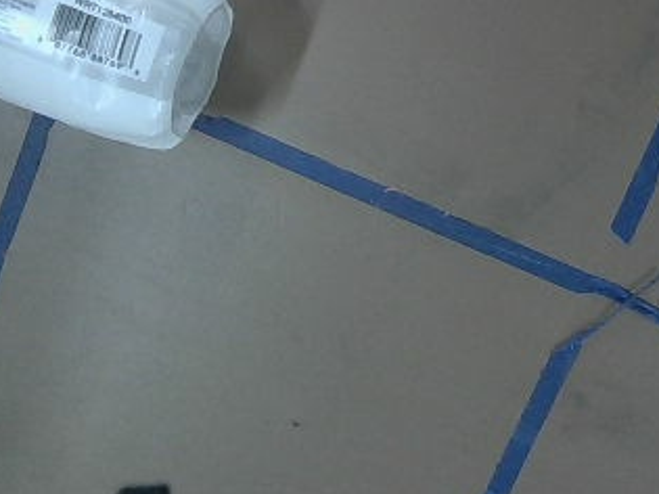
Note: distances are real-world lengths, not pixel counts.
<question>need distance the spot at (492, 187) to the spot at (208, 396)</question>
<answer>approximately 6.2in</answer>
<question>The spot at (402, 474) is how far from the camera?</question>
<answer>approximately 17.1in</answer>
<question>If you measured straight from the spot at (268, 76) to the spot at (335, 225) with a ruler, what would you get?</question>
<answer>approximately 2.7in</answer>
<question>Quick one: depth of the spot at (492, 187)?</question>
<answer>approximately 15.7in</answer>
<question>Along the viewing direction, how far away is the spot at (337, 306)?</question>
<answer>approximately 16.6in</answer>
